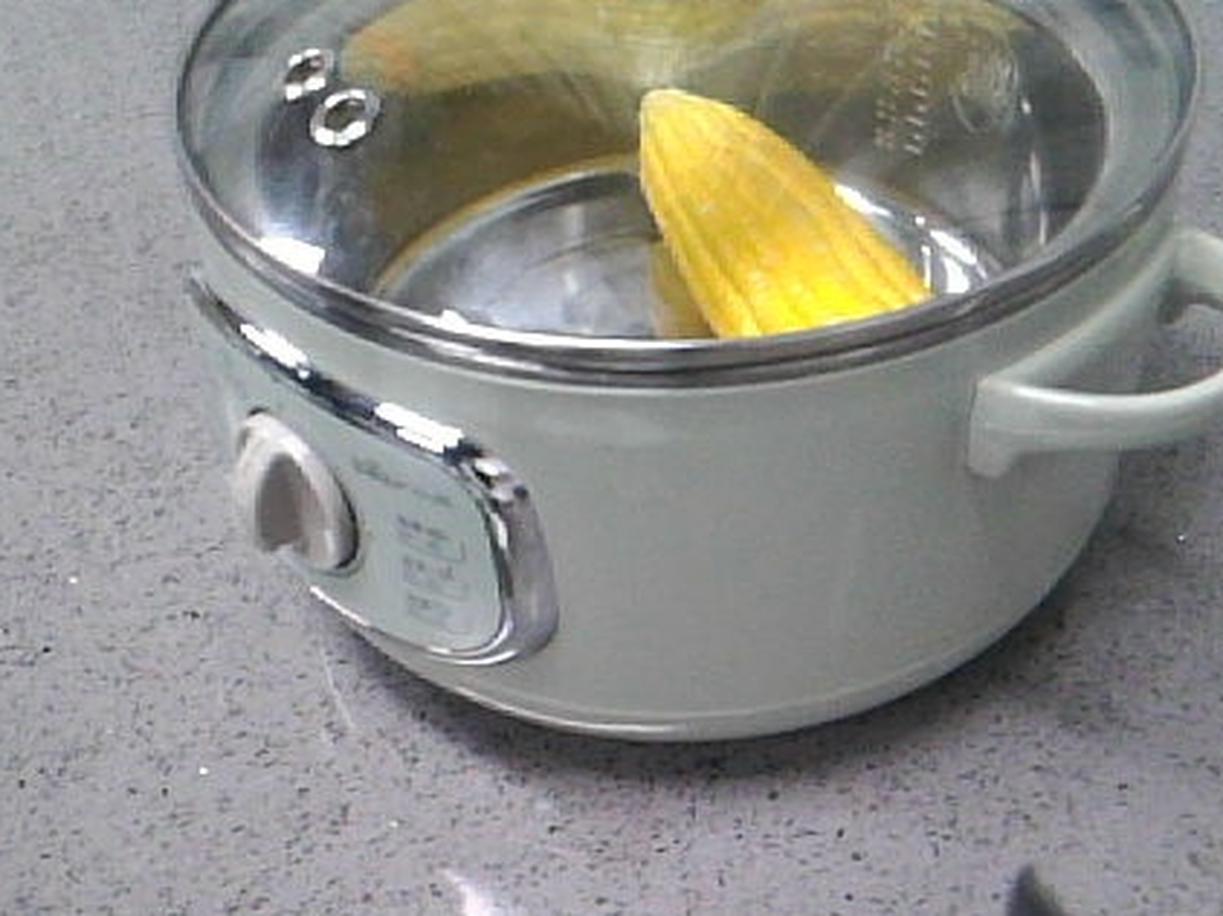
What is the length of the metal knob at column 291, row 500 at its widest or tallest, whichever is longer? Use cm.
3.8 cm

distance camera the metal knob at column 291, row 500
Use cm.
32.5 cm

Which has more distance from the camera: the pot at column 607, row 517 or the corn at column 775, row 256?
The corn

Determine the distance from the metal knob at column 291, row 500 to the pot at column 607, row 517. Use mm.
79 mm

